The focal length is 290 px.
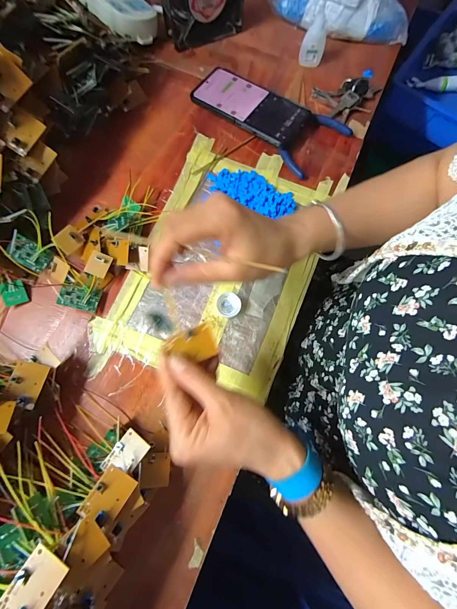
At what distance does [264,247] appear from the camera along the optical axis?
0.759ft

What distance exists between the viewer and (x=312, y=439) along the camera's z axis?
1.105 ft

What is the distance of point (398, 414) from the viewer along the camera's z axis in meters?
0.19

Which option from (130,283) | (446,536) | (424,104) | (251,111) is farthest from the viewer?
(424,104)

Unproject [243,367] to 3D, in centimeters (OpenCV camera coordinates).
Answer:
(1.8, 7.5, 34.9)

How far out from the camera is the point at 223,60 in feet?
1.60

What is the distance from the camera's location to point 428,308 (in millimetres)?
198

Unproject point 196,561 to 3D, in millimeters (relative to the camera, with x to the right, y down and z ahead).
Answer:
(-33, 265, 300)

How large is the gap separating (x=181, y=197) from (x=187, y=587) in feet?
1.48

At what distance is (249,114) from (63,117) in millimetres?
260

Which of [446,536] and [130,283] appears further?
[130,283]

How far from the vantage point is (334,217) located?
0.893ft

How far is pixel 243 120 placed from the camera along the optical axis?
0.43 metres

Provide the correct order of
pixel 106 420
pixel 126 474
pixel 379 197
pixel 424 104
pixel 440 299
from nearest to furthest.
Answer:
pixel 440 299 < pixel 126 474 < pixel 379 197 < pixel 106 420 < pixel 424 104

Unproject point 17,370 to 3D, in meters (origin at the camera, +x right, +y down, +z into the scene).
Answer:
(-0.219, 0.068, 0.303)

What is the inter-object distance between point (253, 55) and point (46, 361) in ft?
1.86

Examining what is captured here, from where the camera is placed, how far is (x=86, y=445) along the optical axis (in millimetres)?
321

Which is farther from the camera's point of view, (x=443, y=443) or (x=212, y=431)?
(x=212, y=431)

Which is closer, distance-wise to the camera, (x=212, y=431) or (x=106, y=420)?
(x=212, y=431)

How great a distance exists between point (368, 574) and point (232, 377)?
0.654ft

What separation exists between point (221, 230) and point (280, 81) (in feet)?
1.38

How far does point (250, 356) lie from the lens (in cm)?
35.2

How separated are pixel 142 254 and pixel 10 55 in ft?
0.80
